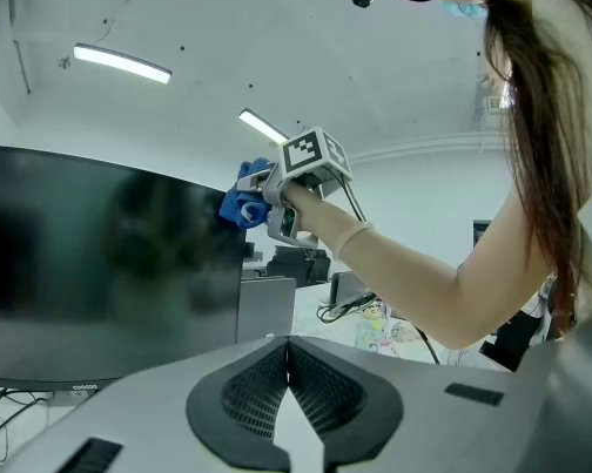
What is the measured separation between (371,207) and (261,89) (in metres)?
2.575

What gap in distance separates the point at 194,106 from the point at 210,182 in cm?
136.5

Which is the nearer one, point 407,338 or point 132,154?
point 407,338

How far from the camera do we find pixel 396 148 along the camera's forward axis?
8.434ft

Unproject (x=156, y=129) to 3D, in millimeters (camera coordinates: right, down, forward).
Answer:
(-2278, -1837, 2261)

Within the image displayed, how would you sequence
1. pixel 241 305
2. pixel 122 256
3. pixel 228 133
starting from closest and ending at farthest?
pixel 122 256 < pixel 241 305 < pixel 228 133

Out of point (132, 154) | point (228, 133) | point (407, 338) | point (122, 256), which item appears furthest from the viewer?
point (228, 133)

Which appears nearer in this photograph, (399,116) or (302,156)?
(302,156)

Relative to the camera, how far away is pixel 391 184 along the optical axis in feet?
9.207

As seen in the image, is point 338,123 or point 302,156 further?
point 338,123

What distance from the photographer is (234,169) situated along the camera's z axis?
3.436 m

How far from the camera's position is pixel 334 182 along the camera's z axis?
28.1 centimetres

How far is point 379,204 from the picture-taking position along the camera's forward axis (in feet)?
9.511

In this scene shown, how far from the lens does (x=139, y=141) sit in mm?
2095

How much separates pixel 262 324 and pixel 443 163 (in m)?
3.391

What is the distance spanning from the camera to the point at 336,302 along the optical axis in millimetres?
943

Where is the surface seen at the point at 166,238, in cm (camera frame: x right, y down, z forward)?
(-20.8, 0.1, 24.5)

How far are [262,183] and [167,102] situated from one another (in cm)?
331.5

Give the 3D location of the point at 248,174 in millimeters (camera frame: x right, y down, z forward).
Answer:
(-90, -120, 325)

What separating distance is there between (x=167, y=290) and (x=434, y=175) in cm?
342.4

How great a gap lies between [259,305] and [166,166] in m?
3.158

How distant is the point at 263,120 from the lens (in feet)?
7.312

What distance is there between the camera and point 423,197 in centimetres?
249.7
